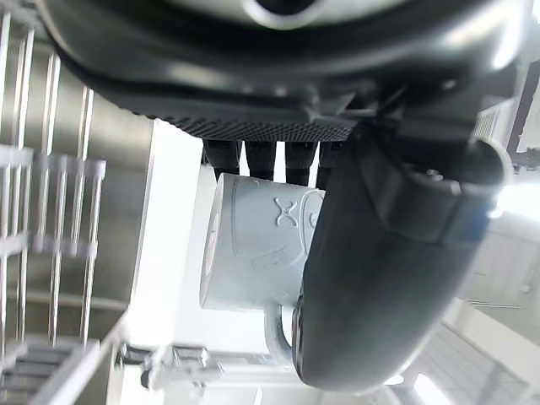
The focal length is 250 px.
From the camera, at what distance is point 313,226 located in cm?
11.4

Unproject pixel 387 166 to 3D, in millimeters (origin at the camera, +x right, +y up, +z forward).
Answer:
(20, 9, 47)

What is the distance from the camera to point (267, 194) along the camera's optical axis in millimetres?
118

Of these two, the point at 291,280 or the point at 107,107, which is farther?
the point at 107,107

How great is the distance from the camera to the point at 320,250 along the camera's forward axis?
64 mm

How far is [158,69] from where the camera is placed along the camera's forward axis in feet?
0.147

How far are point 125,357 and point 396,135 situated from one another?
47.8cm

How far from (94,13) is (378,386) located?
110mm

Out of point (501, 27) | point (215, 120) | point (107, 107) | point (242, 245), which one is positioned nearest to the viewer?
point (501, 27)

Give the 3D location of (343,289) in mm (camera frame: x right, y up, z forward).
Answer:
(15, -18, 60)

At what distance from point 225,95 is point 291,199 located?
73 millimetres

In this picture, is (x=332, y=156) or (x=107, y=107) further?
(x=107, y=107)

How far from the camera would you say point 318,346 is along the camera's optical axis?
0.072m

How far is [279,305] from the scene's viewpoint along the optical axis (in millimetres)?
108

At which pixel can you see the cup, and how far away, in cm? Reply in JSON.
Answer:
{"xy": [252, 245], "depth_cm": 10.7}

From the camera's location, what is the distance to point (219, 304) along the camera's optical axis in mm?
107

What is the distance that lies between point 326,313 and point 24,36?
28.8cm

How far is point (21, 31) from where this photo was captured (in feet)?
0.571
